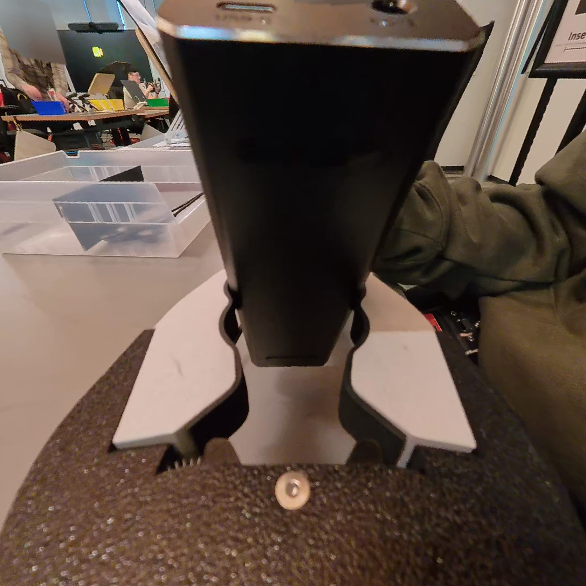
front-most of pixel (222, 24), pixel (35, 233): pixel (222, 24)
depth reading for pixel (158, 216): 0.346 m
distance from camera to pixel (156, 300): 0.308 m
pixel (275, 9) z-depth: 0.045 m
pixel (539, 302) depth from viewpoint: 0.264 m
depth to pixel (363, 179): 0.061 m
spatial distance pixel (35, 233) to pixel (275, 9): 0.478 m
